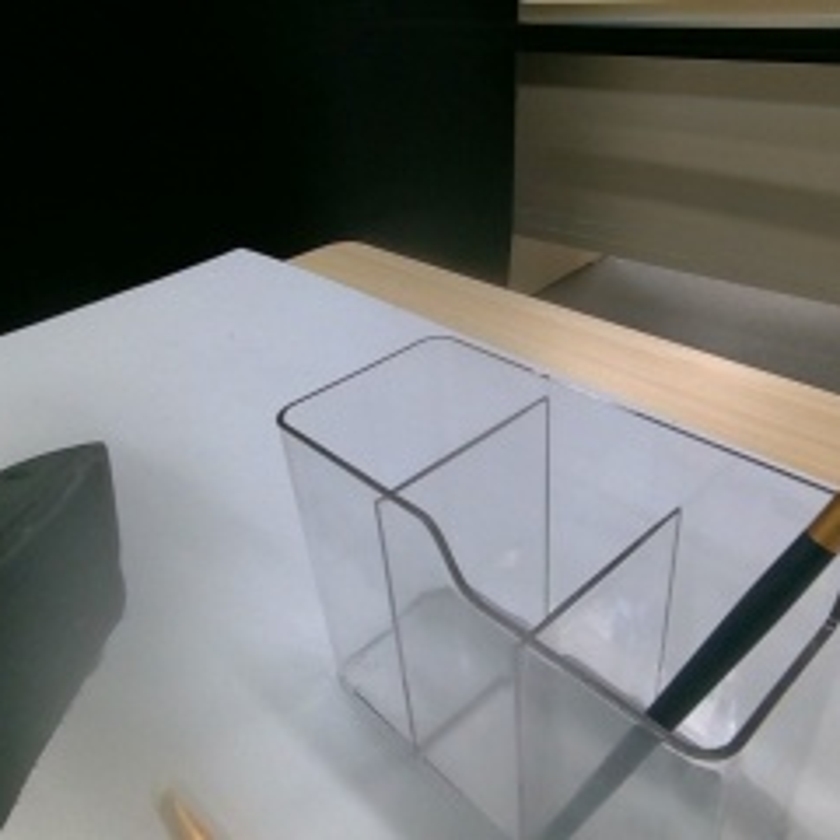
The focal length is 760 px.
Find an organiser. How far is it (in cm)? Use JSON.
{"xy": [544, 533], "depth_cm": 22.7}
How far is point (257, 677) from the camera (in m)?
0.250
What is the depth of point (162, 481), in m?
0.350
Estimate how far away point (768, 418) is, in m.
0.383
